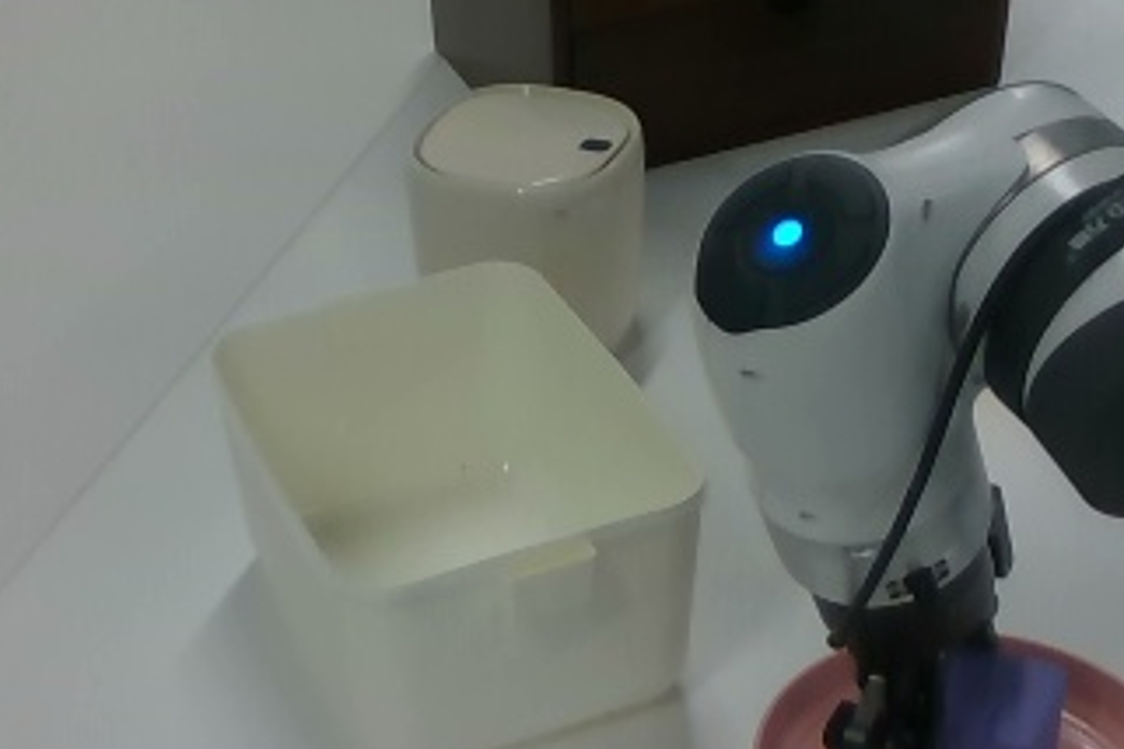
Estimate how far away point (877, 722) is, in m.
0.885
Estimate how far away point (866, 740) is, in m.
0.874
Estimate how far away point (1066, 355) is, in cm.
70.1
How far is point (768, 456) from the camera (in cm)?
75.5
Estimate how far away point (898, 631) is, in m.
0.847
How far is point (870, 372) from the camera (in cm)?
71.2
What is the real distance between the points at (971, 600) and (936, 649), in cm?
2.5
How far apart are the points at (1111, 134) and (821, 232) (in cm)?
11.9
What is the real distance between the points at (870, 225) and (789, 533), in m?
0.146
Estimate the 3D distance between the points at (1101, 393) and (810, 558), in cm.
15.2
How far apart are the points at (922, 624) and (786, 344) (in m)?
0.191
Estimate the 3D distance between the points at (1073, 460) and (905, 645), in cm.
16.7
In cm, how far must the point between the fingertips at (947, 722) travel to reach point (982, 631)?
4.6
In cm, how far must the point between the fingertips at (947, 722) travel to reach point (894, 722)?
7.5
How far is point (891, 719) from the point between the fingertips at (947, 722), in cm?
7.5
